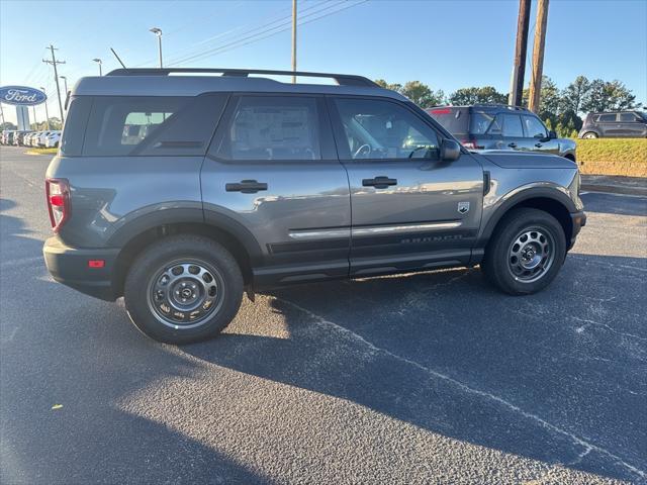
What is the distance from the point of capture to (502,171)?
4.23m

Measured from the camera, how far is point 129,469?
7.45ft

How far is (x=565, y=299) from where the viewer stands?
4.46 meters

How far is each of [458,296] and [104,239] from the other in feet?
10.4

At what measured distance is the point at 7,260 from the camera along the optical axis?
5.79 m

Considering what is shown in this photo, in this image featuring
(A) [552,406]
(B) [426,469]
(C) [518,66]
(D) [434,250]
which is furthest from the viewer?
(C) [518,66]

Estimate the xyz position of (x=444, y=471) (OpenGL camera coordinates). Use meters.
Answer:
(0.59, -1.12, -2.26)

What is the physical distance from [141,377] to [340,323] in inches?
63.5

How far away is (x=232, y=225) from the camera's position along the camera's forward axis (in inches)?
136

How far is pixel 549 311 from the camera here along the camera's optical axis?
4.17 metres

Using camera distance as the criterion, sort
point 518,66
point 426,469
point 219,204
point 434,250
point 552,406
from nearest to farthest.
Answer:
point 426,469 < point 552,406 < point 219,204 < point 434,250 < point 518,66

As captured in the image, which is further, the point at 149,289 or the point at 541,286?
the point at 541,286

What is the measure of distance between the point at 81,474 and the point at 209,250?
1.68 meters

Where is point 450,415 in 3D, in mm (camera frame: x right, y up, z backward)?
(735, -1004, -2686)

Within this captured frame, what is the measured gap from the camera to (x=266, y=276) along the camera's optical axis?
12.0ft

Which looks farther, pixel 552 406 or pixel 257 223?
pixel 257 223

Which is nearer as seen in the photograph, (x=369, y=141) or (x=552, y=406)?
(x=552, y=406)

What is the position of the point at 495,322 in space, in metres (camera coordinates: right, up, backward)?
(1.46, -0.68, -3.92)

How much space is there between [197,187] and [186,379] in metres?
1.34

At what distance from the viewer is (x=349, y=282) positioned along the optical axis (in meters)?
4.96

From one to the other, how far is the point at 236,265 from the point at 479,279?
2774 mm

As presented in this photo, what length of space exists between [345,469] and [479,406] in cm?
97

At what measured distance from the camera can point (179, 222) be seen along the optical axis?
343 centimetres
